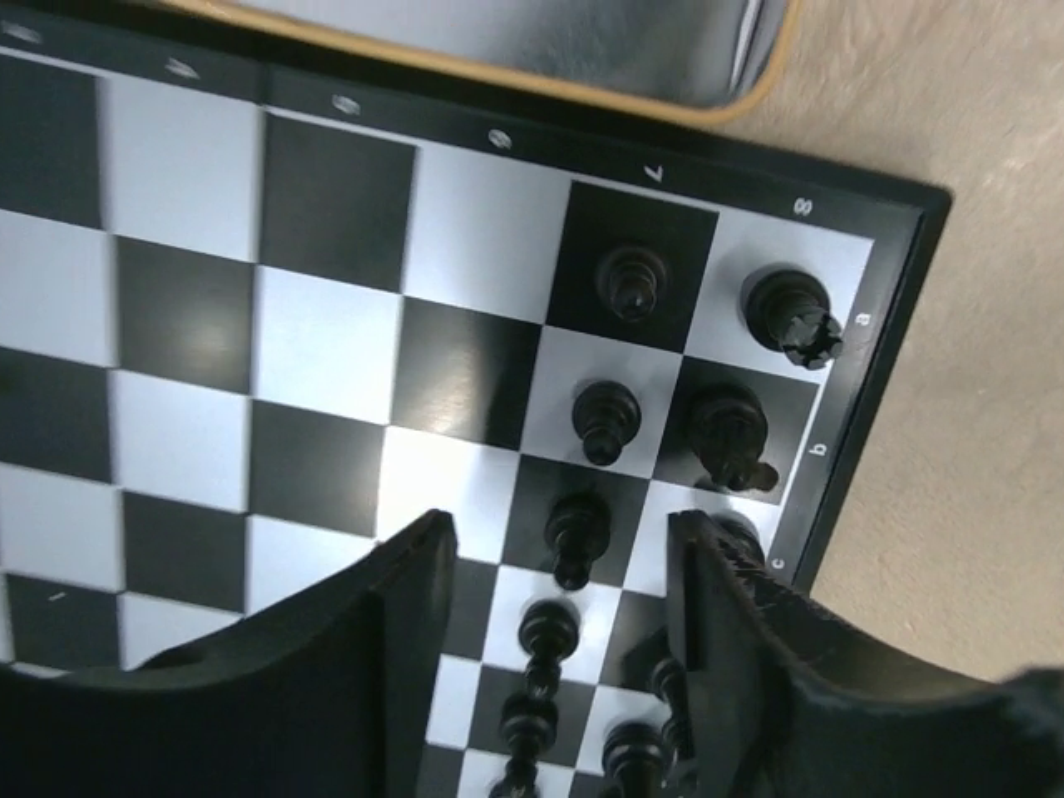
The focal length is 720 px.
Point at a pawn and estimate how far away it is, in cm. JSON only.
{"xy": [604, 408], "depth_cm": 15.9}
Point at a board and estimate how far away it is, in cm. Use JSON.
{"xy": [271, 333], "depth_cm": 16.0}
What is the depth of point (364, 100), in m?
0.142
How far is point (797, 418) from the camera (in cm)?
16.3
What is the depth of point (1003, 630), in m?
0.201
